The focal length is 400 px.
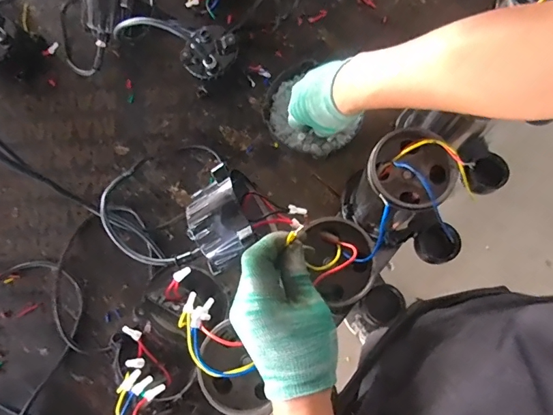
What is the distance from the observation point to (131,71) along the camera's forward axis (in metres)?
0.67

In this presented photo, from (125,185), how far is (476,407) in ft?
1.73

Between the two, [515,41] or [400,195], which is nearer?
[515,41]

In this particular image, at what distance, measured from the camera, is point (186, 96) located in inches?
25.44

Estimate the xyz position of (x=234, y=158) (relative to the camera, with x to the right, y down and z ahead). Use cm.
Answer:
(-6.5, -7.7, 62.6)

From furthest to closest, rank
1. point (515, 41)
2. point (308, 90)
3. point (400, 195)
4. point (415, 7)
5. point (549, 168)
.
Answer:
point (549, 168) > point (415, 7) > point (308, 90) > point (400, 195) > point (515, 41)

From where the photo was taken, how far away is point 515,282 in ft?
4.62

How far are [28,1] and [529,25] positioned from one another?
75.4 centimetres

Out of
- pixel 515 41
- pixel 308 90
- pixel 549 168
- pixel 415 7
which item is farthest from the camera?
pixel 549 168

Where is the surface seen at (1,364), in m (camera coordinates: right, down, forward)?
(-0.382, 0.218, 0.558)

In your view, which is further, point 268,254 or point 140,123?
point 140,123

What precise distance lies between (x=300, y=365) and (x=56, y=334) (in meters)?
0.42

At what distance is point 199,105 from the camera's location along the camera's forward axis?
64.4 cm

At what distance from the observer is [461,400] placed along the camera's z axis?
0.30 metres

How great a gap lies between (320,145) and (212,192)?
0.833 feet

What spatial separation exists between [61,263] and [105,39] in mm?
345

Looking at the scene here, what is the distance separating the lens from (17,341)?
0.57 meters

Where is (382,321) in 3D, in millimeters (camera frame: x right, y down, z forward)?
(137, 148, 521)

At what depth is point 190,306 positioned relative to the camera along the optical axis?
0.41 meters

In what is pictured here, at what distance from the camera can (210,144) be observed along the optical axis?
2.084 feet

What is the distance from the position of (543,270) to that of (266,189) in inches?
46.82

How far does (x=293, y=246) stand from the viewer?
0.35 meters

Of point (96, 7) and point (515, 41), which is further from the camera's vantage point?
point (96, 7)
